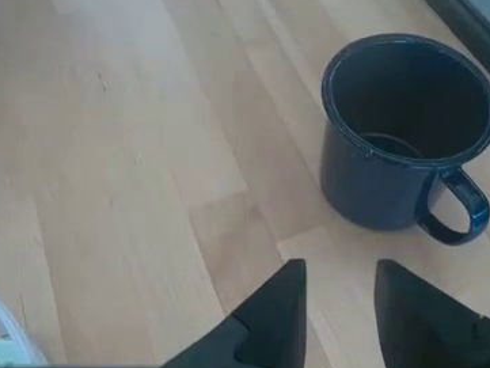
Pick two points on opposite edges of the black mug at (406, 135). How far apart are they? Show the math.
Physical size ≈ 12.5 cm
Opposite edges: (397, 229), (417, 36)
Size in the image = √((417 − 397)² + (229 − 36)²) = 194 px
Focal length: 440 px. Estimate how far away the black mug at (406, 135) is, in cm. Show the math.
Depth = focal length × physical size / size in the image = 440 × 12.5 / 194 = 28.4 cm
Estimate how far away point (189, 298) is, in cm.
27.8
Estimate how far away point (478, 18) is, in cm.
40.5
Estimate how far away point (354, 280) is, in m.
0.292
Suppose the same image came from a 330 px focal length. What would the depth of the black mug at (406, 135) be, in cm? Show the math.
Depth = focal length × physical size / size in the image = 330 × 12.5 / 194 = 21.3 cm
